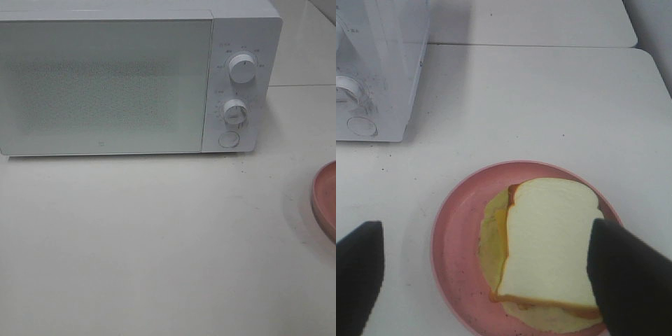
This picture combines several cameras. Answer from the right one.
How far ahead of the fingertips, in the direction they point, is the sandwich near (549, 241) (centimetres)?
19.3 centimetres forward.
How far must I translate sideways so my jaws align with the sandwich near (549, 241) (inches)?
Roughly 2.7 inches right for the sandwich near (549, 241).
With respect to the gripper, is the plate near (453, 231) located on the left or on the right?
The answer is left.
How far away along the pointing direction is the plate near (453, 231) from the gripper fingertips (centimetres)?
24.3 centimetres from the fingertips.
